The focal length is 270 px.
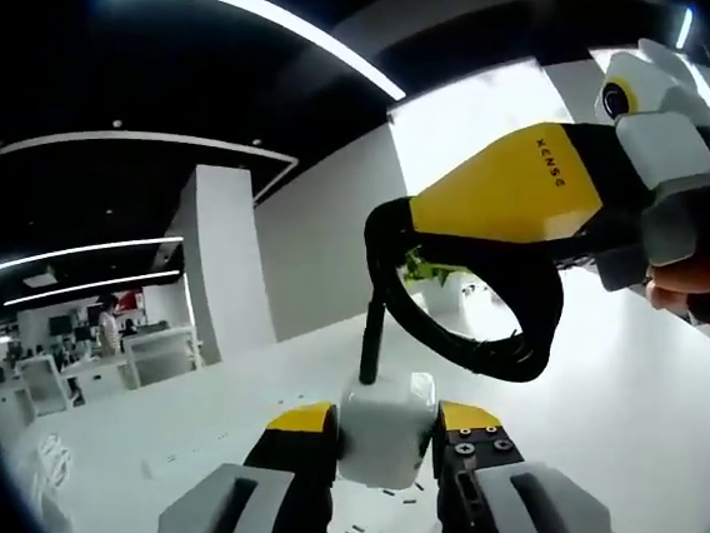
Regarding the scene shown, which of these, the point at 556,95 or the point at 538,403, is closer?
the point at 538,403

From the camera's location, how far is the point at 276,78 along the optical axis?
179.3cm

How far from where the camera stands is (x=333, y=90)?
2.112 m

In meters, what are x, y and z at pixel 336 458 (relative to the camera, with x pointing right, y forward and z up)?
(-0.009, 0.086, -0.077)

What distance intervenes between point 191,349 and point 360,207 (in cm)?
200.9

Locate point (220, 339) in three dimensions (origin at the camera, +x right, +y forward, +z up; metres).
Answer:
(-1.363, 2.340, -0.707)

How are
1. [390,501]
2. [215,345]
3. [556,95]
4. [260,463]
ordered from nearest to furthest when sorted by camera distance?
1. [260,463]
2. [390,501]
3. [556,95]
4. [215,345]

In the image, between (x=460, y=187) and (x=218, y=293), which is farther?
(x=218, y=293)

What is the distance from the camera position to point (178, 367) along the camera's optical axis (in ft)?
3.596

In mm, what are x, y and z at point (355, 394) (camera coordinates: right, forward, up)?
(0, 90, -47)

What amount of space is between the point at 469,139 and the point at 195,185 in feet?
9.082

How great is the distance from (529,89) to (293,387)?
268.1 centimetres

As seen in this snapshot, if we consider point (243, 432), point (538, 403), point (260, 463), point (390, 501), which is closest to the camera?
point (260, 463)

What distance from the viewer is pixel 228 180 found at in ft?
8.899

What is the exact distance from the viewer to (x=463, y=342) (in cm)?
9.4

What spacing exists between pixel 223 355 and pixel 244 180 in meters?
1.992

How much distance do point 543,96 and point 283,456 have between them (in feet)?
8.771

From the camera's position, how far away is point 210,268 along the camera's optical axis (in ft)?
7.922

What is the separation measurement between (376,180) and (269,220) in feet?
5.650

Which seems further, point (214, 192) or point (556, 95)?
point (214, 192)

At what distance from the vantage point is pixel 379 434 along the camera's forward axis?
0.085 metres

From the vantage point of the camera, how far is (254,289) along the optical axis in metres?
2.788

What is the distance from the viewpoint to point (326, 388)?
0.401 metres
